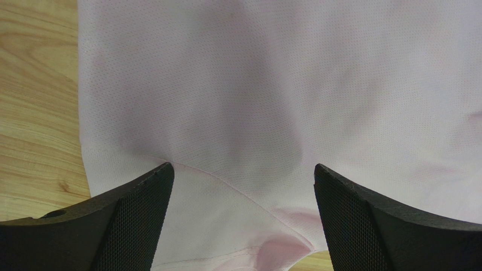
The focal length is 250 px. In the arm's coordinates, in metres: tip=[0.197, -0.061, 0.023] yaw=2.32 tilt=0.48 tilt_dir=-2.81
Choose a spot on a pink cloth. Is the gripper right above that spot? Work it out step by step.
Pink cloth: pixel (246, 89)
Going straight down, the gripper lands at: (237, 154)
Offset right in the image ~ 0.006 m
Offset up in the image ~ 0.045 m
Image right, in the arm's axes = (cos(yaw), sin(yaw)) = (cos(2.32), sin(2.32)) = (-0.681, 0.732)
Image up, in the arm's axes = (-sin(yaw), cos(yaw)) = (-0.732, -0.681)
Move = offset right * image right + offset up * image up = 0.006 * (-0.681, 0.732) + 0.045 * (-0.732, -0.681) = (-0.037, -0.026) m
New position = tip + move = (0.197, -0.061) + (-0.037, -0.026) = (0.160, -0.087) m
Length of the move = sqrt((-0.037)**2 + (-0.026)**2) = 0.045 m
Lined up (within 0.02 m)? 0.045 >= 0.02, so no
